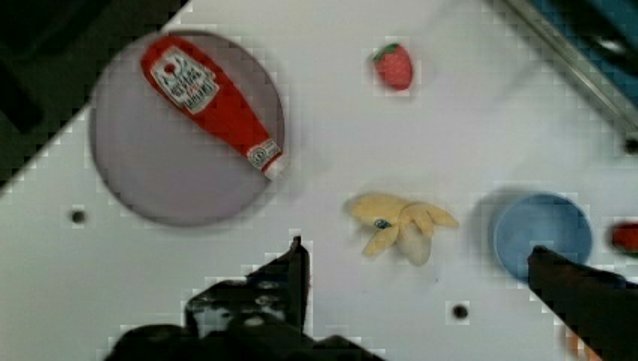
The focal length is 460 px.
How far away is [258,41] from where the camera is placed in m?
0.58

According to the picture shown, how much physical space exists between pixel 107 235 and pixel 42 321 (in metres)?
0.13

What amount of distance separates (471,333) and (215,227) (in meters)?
0.36

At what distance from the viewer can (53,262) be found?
571 mm

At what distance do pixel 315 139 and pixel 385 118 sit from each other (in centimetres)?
9.5

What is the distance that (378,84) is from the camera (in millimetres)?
593

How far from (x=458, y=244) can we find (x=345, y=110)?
22.7 centimetres

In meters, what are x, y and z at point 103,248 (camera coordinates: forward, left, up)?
(0.574, 0.275, -0.089)

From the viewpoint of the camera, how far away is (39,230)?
0.57m

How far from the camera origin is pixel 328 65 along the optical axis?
58.7cm

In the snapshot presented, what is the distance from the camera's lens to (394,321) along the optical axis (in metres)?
0.60

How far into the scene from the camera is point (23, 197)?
566 millimetres

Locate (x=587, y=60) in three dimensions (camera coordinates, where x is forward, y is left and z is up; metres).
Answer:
(0.592, -0.335, 0.149)

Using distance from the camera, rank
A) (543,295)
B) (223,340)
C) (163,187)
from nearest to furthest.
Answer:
(223,340), (543,295), (163,187)

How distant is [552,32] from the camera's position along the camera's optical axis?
0.59m

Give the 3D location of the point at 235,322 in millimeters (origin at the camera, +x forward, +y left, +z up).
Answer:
(102, 20, -32)

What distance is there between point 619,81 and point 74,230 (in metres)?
0.71

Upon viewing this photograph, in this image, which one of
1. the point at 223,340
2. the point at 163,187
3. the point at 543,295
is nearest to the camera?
the point at 223,340

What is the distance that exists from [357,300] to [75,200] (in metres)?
0.37

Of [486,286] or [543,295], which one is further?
[486,286]

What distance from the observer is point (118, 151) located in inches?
21.99

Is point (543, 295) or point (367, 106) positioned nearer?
point (543, 295)

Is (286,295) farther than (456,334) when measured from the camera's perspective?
No
